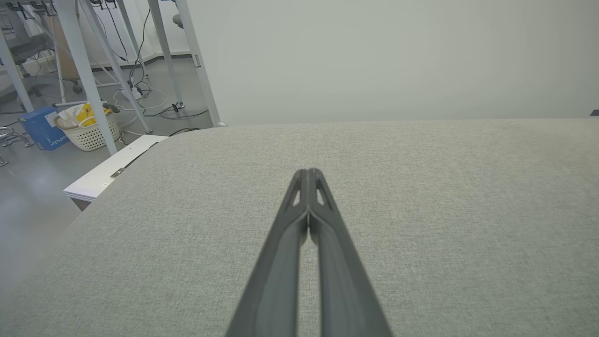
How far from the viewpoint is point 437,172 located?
30.7 cm

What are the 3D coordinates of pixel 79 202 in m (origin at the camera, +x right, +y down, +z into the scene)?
(-0.693, 0.135, 0.687)

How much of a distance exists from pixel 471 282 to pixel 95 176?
3.149 ft

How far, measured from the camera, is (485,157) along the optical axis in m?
0.327

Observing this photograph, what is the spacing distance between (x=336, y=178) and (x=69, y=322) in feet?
1.036

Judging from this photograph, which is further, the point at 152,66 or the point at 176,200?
the point at 152,66

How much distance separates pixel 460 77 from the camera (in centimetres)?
60.1

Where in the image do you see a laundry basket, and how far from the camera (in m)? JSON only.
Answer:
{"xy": [91, 133], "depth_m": 1.165}

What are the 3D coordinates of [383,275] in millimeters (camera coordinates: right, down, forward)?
(78, 107, 208)

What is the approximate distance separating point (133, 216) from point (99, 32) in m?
1.234

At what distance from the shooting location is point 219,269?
0.224 meters

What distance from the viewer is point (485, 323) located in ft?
0.567

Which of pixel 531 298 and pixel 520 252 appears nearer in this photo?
pixel 531 298

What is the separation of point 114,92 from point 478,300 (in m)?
2.662

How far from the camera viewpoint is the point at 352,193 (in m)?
0.287

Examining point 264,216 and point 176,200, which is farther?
point 176,200

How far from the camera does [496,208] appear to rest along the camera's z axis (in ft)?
0.828

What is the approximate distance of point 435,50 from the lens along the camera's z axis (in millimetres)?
568
